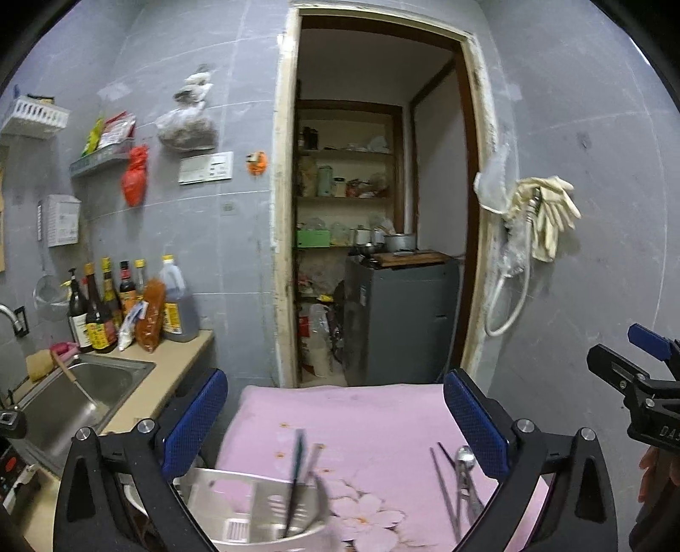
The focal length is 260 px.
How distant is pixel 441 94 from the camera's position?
113.1 centimetres

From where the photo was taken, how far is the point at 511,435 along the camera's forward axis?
6.0 centimetres

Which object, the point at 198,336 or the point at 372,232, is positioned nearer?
the point at 198,336

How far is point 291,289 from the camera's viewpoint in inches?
31.53

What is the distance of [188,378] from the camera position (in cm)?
76.7

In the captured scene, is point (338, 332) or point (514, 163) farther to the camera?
point (338, 332)

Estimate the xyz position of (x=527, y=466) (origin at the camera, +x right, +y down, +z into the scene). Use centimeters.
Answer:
(5.3, 4.7, 4.6)

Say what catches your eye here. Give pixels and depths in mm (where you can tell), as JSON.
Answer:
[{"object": "white utensil holder", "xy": [255, 510]}, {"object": "steel sink", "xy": [77, 404]}, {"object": "metal spoon", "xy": [466, 467], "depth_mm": 291}, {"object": "open doorway", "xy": [374, 234]}, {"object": "grey cabinet", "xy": [400, 314], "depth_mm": 1196}, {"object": "pink cloth", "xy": [361, 425], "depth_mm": 399}]

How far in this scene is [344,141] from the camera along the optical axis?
184.0cm

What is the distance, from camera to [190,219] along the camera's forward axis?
2.164 feet

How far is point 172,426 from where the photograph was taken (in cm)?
6.4

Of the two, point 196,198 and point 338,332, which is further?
point 338,332

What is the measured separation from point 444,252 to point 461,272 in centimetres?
23.8

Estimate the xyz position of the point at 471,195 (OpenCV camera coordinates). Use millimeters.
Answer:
(506, -378, 835)

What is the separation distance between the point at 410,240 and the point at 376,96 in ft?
4.249

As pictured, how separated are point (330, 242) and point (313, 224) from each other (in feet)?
0.658

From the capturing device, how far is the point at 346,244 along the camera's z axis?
77.03 inches

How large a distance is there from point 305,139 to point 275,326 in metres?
1.607
